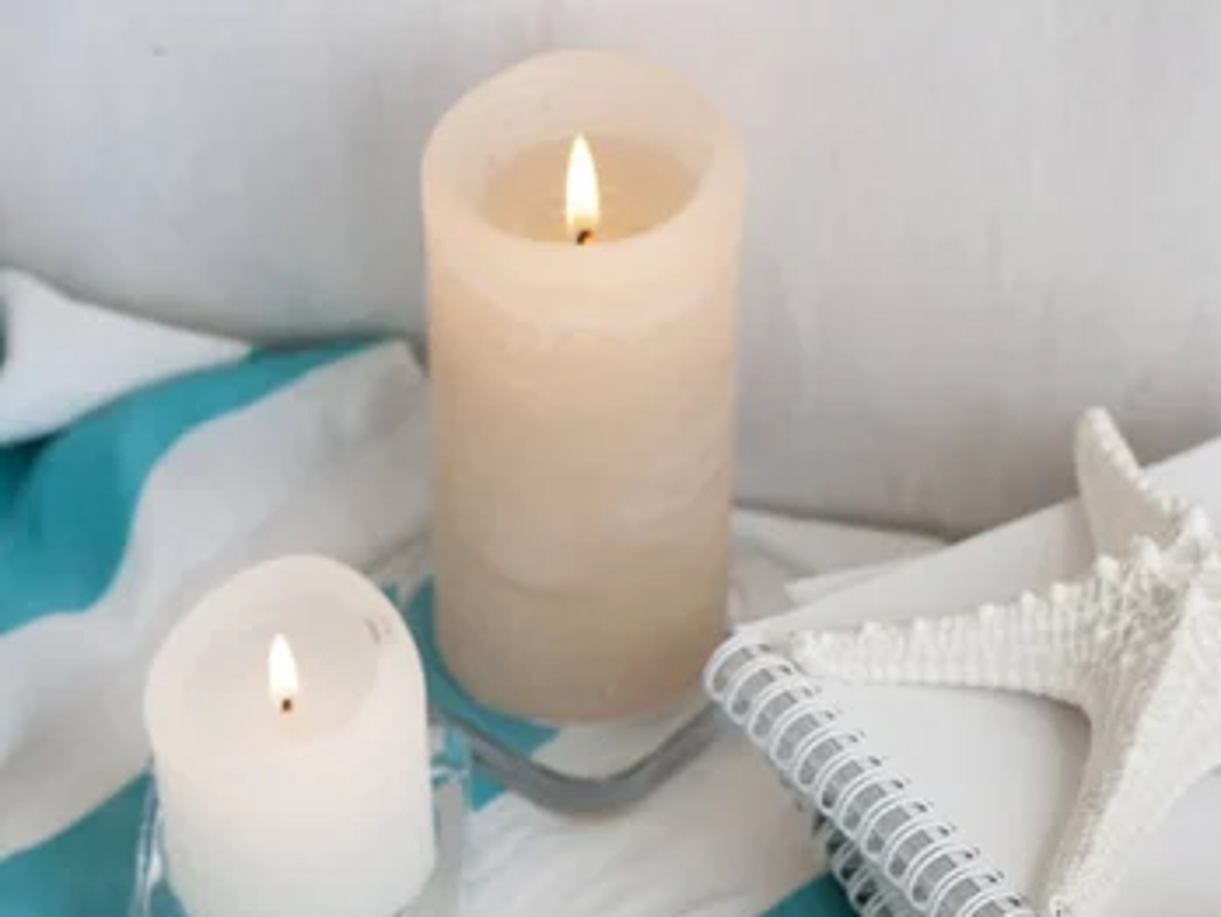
1. How broad is the tall white pillar candle at pixel 579,383? Round it.
about 3 inches
2. What depth does the camera see the tall white pillar candle at pixel 579,383 at? Round it.
about 41 inches
3. distance from camera to the small white candle at pixel 292,754? Round it.
about 38 inches
4. Please tell me how long the tall white pillar candle at pixel 579,383 is. Round it.
about 6 inches
